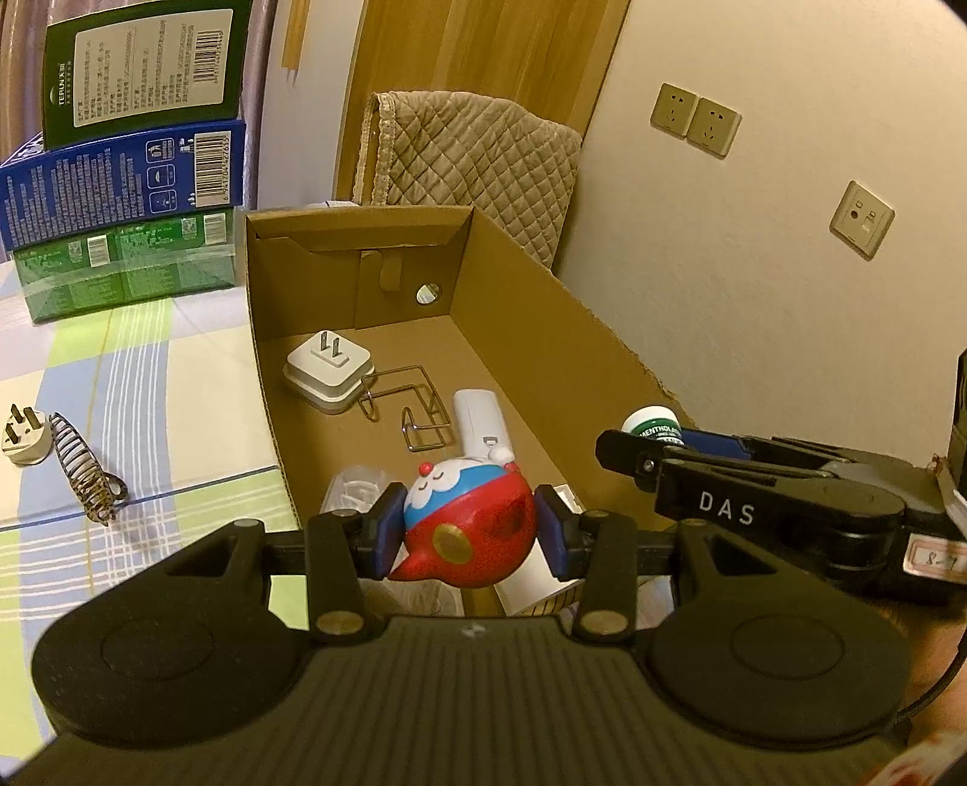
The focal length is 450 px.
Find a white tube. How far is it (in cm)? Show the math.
Pixel: (480, 419)
Endpoints: (457, 428), (502, 417)
Size in the image = sqrt((502 - 457)**2 + (428 - 417)**2) = 46 px
Real size ~ 3.8 cm
Depth = focal length * real size / size in the image = 450 * 3.8 / 46 = 37.2 cm
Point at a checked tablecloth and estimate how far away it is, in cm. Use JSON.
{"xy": [151, 387], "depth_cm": 32.0}
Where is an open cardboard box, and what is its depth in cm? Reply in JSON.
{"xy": [544, 315], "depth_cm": 34.4}
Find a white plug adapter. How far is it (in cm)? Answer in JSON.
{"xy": [329, 372], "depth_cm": 34.5}
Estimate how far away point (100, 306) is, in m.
0.35
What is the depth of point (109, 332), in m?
0.34
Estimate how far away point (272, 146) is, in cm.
100.4
